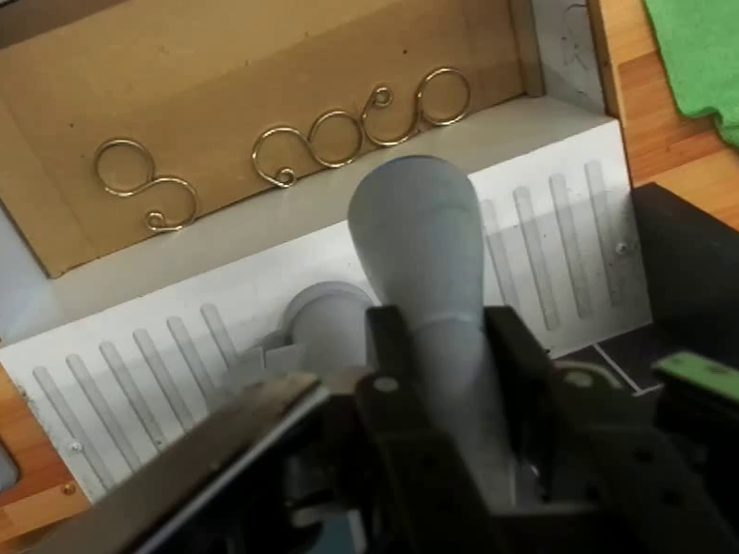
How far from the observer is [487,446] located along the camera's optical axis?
14.4cm

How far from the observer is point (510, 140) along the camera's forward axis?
0.366 meters

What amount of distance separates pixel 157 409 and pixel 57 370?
0.055 metres

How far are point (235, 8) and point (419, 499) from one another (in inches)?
13.83

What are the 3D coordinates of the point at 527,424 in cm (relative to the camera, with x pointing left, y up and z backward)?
(-3.1, -2.9, -13.8)

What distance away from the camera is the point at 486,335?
161mm

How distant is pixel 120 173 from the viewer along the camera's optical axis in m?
0.405

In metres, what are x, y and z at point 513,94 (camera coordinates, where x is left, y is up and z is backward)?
(-0.088, 0.113, -0.429)

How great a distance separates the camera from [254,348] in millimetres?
358

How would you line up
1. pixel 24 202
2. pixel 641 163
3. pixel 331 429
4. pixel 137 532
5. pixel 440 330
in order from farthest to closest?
pixel 24 202 → pixel 641 163 → pixel 440 330 → pixel 331 429 → pixel 137 532

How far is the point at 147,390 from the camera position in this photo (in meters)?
0.361

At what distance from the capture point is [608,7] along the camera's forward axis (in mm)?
315

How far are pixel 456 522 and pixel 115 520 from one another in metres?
0.044

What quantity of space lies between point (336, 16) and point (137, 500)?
348 mm

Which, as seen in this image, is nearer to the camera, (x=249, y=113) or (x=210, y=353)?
(x=210, y=353)

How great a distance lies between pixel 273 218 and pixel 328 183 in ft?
0.147

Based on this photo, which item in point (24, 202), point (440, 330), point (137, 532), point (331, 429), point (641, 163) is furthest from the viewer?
point (24, 202)

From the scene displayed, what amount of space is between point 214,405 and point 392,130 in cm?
19.9

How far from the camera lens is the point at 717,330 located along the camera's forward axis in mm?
316

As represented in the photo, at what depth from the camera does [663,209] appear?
33.0cm

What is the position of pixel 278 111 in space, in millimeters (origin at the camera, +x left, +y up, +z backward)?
(55, 99, -410)

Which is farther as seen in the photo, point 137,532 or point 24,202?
point 24,202

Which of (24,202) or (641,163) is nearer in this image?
(641,163)
